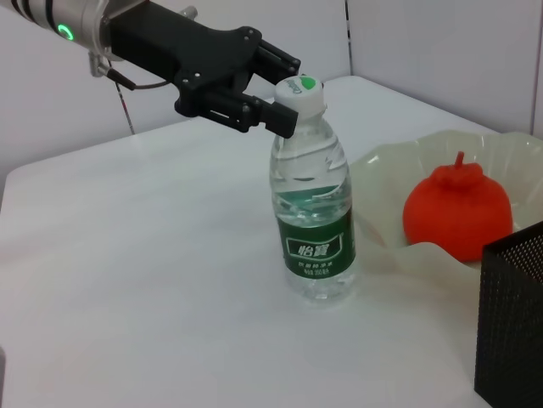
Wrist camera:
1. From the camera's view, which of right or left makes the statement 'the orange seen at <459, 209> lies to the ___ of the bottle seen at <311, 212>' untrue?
Left
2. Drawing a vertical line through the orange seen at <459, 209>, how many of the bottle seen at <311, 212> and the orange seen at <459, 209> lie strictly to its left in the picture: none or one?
One
